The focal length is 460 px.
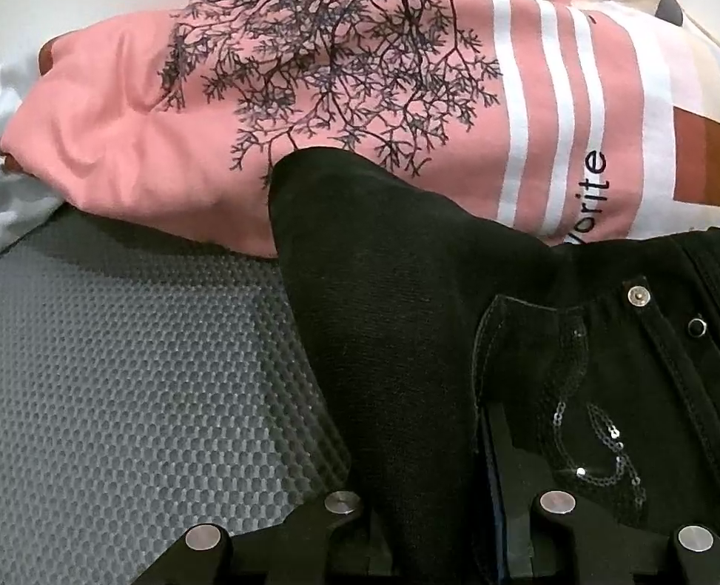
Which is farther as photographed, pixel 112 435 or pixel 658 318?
pixel 112 435

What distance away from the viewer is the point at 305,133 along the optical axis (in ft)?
0.603

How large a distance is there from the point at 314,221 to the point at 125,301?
14.3 centimetres

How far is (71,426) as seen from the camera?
170mm

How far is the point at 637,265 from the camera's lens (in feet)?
0.544

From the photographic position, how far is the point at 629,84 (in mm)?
179

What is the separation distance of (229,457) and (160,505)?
0.119 ft

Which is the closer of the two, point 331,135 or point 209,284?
point 331,135

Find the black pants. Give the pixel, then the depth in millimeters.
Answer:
[593, 349], 151 millimeters

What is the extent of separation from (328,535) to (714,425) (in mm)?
139

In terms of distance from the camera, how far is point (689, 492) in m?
0.114

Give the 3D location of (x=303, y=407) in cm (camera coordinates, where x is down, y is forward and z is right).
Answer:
(4.8, 18.9, -2.5)

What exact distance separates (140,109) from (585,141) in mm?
225

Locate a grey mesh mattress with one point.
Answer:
(38, 423)

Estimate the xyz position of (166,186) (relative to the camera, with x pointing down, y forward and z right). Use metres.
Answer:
(-0.046, 0.189, -0.089)

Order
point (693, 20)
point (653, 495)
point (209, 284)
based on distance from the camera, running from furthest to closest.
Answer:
point (693, 20)
point (209, 284)
point (653, 495)

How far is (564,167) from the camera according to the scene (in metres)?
0.189

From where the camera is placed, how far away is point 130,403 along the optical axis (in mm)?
181

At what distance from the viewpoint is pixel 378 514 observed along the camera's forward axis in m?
0.090
